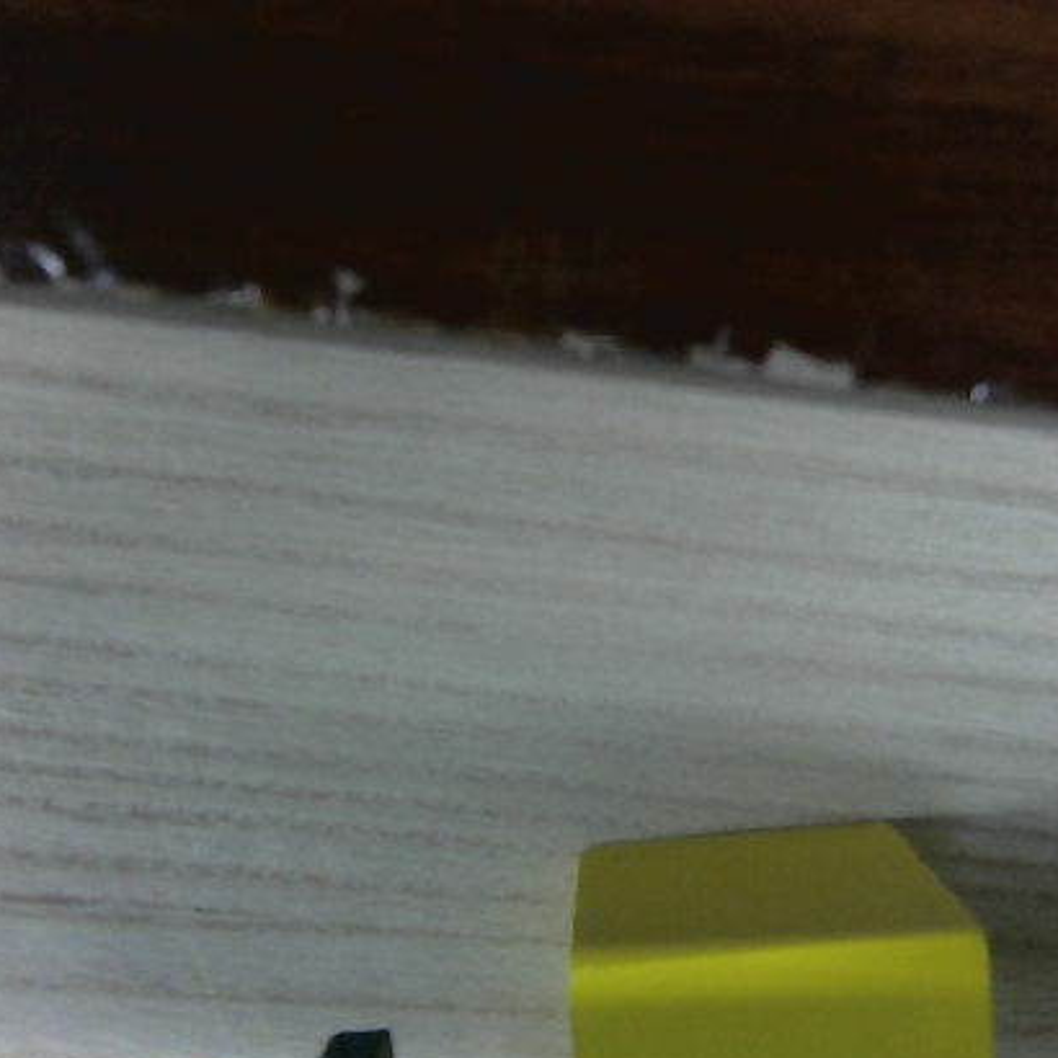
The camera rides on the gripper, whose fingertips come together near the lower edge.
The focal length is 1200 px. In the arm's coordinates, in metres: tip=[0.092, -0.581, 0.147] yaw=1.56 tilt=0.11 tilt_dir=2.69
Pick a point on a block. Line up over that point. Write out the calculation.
Block: at (780, 987)
Going straight down, the gripper lands at: (745, 1053)
Error right in the picture: about 0.003 m
Error up in the picture: about 0.013 m
Picture right, in the arm's axes = (cos(yaw), sin(yaw)) = (cos(1.56), sin(1.56)) = (0.011, 1.000)
Picture up, in the arm's axes = (-sin(yaw), cos(yaw)) = (-1.000, 0.011)
Move = error right * picture right + error up * picture up = 0.003 * (0.011, 1.000) + 0.013 * (-1.000, 0.011) = (-0.013, 0.003) m
New position = tip + move = (0.092, -0.581) + (-0.013, 0.003) = (0.079, -0.578) m
Length of the move = sqrt((-0.013)^2 + 0.003^2) = 0.013 m
Already lined up (within 0.02 m)? 0.013 < 0.02, so yes
